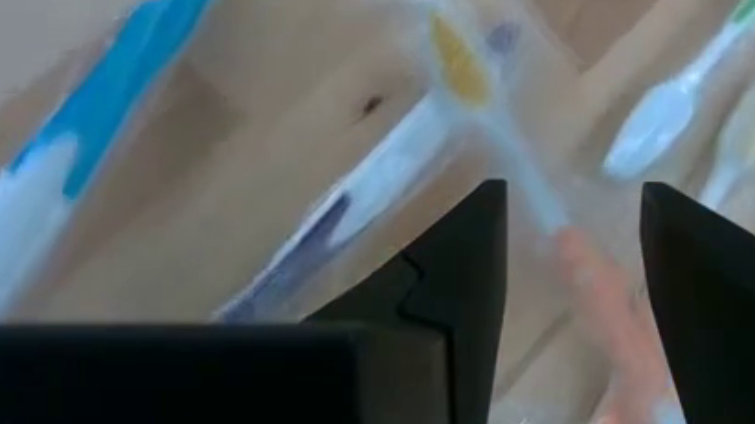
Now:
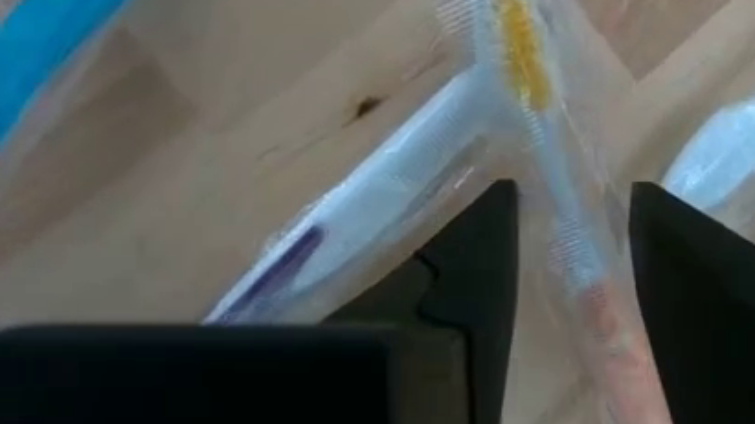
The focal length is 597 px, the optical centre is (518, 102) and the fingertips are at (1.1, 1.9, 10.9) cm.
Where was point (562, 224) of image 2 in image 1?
[529, 191]
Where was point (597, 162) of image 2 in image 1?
[558, 139]
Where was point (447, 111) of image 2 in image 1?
[432, 106]
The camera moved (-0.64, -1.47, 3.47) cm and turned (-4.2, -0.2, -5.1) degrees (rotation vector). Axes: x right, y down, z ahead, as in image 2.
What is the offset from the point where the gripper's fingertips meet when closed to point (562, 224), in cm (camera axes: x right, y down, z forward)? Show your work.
In image 1: (529, 191)
Lens distortion: small
With the camera's turn undone = (529, 191) rotated by (4.2, 0.2, 5.1) degrees = (525, 147)
Shift in y = 147 − 224 = -77 px
Pixels from centre = 147 − 102 = 45 px
Depth = (focal length × move down − pixels from centre × move ahead) / shift = (597 × (-1.47) − 45 × 3.47) / (-77) = (-877.59 − 156.15) / (-77) = -1033.74 / (-77) = 13.4 cm
Right of the camera = (x − centre x) × depth / focal length = (562 − 518) × 13.4 / 597 = 1.0 cm
Down from the camera = (y − centre y) × depth / focal length = (224 − 102) × 13.4 / 597 = 2.7 cm
Offset = (right, down, depth) − fingertips = (1.0, 2.7, 13.4) − (1.1, 1.9, 10.9) = (-0.1, 0.8, 2.5) cm
Would the fingertips close on that exact spot? no
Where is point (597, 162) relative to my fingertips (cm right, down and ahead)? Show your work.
In image 1: (558, 139)
Lens distortion: small
With the camera's turn undone = (558, 139) rotated by (4.2, 0.2, 5.1) degrees = (559, 99)
Shift in y = 99 − 162 = -63 px
Pixels from centre = 99 − 102 = -3 px
Depth = (focal length × move down − pixels from centre × move ahead) / shift = (597 × (-1.47) − (-3) × 3.47) / (-63) = (-877.59 − (-10.41)) / (-63) = -867.18 / (-63) = 13.8 cm
Right of the camera = (x − centre x) × depth / focal length = (597 − 518) × 13.8 / 597 = 1.8 cm
Down from the camera = (y − centre y) × depth / focal length = (162 − 102) × 13.8 / 597 = 1.4 cm
Offset = (right, down, depth) − fingertips = (1.8, 1.4, 13.8) − (1.1, 1.9, 10.9) = (0.7, -0.5, 2.9) cm
Would the fingertips close on that exact spot? no
